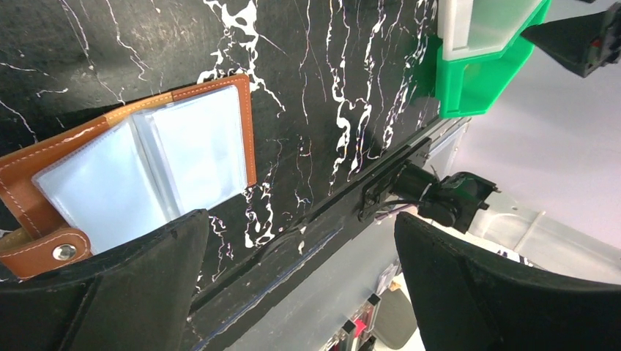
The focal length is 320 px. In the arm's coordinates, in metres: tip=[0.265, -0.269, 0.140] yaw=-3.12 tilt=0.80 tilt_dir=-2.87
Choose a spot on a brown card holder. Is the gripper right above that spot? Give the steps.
Brown card holder: at (28, 244)
Spot straight below the gripper: (183, 128)
Gap right in the picture ≈ -0.097 m
Gap up in the picture ≈ -0.011 m
Picture right, in the arm's axes = (cos(yaw), sin(yaw)) = (cos(-3.12), sin(-3.12)) = (-1.000, -0.022)
Picture up, in the arm's axes = (-sin(yaw), cos(yaw)) = (0.022, -1.000)
Move = gap right * picture right + gap up * picture up = -0.097 * (-1.000, -0.022) + (-0.011) * (0.022, -1.000) = (0.097, 0.013) m
New position = tip + move = (0.265, -0.269) + (0.097, 0.013) = (0.362, -0.256) m
Distance to move = sqrt(0.097^2 + 0.013^2) = 0.098 m
Lined up (within 0.02 m)? 0.098 >= 0.02, so no
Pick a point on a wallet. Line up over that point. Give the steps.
Wallet: at (48, 244)
Spot straight below the gripper: (183, 128)
Gap right in the picture ≈ -0.091 m
Gap up in the picture ≈ -0.013 m
Picture right, in the arm's axes = (cos(yaw), sin(yaw)) = (cos(-3.12), sin(-3.12)) = (-1.000, -0.022)
Picture up, in the arm's axes = (-sin(yaw), cos(yaw)) = (0.022, -1.000)
Move = gap right * picture right + gap up * picture up = -0.091 * (-1.000, -0.022) + (-0.013) * (0.022, -1.000) = (0.091, 0.015) m
New position = tip + move = (0.265, -0.269) + (0.091, 0.015) = (0.356, -0.254) m
Distance to move = sqrt(0.091^2 + 0.015^2) = 0.092 m
Lined up to begin with (within 0.02 m)? 0.092 >= 0.02, so no
